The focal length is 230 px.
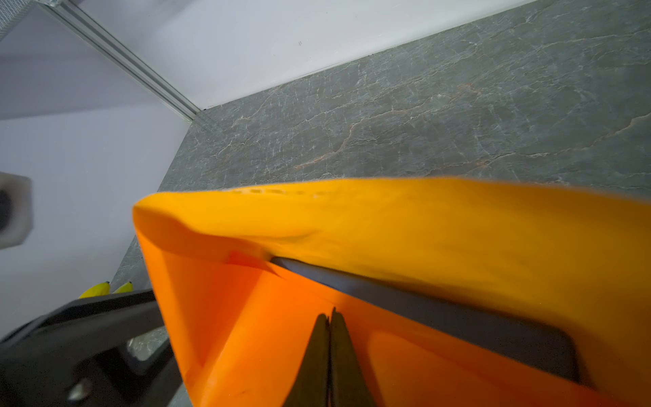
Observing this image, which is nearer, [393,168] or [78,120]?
[393,168]

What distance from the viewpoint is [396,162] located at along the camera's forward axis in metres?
0.27

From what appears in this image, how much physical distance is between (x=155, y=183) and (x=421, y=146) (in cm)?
60.0

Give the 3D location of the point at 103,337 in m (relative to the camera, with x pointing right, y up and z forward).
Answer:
(-0.098, -0.058, 0.099)

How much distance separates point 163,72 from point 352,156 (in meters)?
0.55

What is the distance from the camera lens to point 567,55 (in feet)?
0.75

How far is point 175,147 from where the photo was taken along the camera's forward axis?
0.59 metres

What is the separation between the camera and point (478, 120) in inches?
9.57

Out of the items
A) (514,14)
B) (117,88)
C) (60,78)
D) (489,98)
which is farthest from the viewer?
(117,88)

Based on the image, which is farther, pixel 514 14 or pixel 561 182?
pixel 514 14

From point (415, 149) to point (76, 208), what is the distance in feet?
2.06

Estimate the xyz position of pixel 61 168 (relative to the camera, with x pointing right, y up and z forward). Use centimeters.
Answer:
(-51.4, 5.0, 43.7)

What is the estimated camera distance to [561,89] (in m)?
0.22

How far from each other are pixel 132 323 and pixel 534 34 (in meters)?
0.42

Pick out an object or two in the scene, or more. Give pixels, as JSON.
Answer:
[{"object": "paper", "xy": [387, 218]}, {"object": "gift box", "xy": [440, 317]}]

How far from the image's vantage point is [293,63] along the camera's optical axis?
0.45 m

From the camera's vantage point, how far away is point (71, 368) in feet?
0.30

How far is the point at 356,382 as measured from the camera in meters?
0.06
